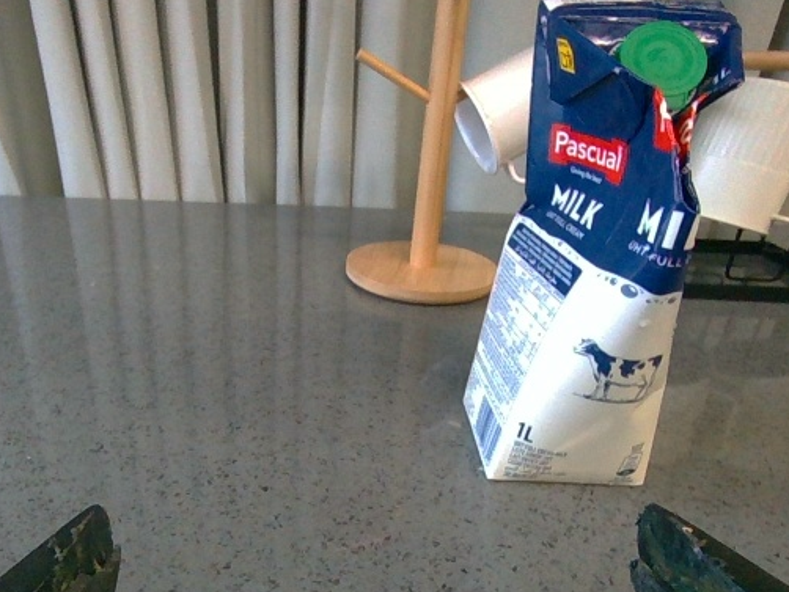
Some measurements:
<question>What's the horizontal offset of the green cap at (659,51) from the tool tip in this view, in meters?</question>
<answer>right 0.113</answer>
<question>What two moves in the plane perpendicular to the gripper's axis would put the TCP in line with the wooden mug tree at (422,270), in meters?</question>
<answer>right 0.085, down 0.107</answer>
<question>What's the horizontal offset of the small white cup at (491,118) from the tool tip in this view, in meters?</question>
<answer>right 0.119</answer>
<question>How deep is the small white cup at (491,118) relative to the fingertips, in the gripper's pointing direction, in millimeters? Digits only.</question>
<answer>391</answer>
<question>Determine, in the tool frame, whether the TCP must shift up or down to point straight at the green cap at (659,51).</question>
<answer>up</answer>
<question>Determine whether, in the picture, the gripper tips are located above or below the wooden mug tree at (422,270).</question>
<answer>below</answer>
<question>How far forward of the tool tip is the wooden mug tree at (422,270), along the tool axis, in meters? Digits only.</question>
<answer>0.411</answer>
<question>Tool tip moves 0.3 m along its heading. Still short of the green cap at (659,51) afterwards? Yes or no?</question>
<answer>no</answer>
